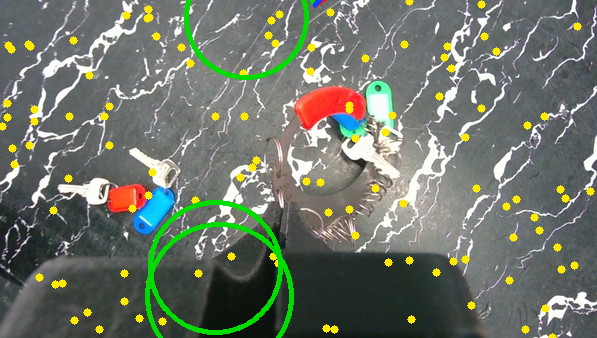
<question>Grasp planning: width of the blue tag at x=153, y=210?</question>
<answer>Approximately 2.1 cm.</answer>
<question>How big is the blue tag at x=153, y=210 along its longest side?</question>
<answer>I make the blue tag at x=153, y=210 about 5.1 cm.</answer>
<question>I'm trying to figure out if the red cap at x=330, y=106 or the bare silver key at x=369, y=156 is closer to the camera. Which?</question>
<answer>That would be the red cap.</answer>
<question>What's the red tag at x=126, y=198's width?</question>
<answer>It's about 2.2 cm across.</answer>
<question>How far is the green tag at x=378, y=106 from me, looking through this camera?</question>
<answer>Somewhere near 26.3 cm.</answer>
